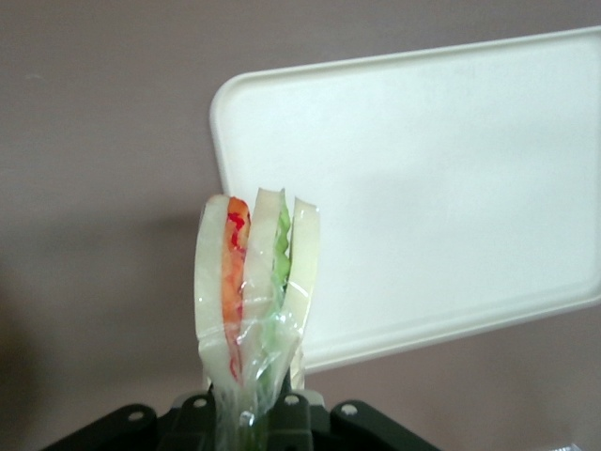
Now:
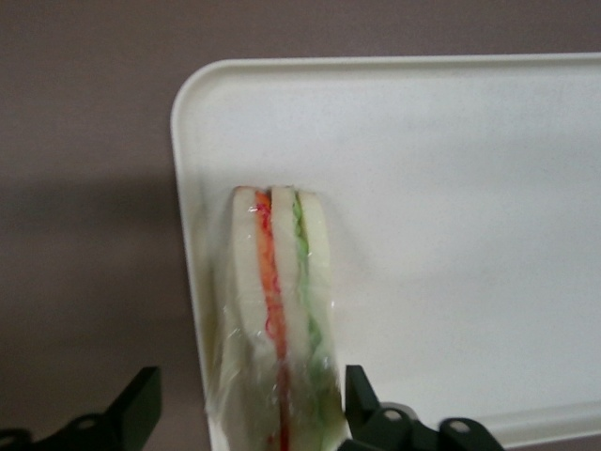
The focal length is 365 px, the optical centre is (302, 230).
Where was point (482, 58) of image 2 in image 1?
[415, 53]
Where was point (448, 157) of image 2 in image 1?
[400, 123]
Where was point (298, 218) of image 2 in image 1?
moved
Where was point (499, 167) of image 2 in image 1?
[437, 127]
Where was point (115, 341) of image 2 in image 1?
[183, 277]
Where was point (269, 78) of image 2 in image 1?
[271, 82]
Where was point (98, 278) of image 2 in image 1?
[169, 233]
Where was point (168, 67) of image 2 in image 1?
[204, 82]
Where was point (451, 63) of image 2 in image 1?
[394, 58]
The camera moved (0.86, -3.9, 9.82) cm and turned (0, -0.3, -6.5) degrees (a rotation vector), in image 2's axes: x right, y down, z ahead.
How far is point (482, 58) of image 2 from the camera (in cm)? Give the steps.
Same point in image 1: (415, 53)
Lens distortion: small
Without the rotation = (415, 53) rotated by (0, 0.3, 6.5) degrees = (436, 67)
Disparity in x = 436 - 482 = -46 px
Pixels from centre = 436 - 302 = 134 px
Depth = (focal length · move right - pixels from centre · move ahead) / disparity = (365 · 0.86 - 134 · 9.82) / (-46) = (313.9 - 1315.88) / (-46) = -1001.98 / (-46) = 21.8 cm
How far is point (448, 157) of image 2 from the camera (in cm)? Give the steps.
Same point in image 1: (400, 123)
Lens distortion: small
Without the rotation = (400, 123) rotated by (0, 0.3, 6.5) degrees = (414, 135)
Disparity in x = 414 - 448 = -34 px
Pixels from centre = 414 - 302 = 112 px
Depth = (focal length · move right - pixels from centre · move ahead) / disparity = (365 · 0.86 - 112 · 9.82) / (-34) = (313.9 - 1099.84) / (-34) = -785.94 / (-34) = 23.1 cm
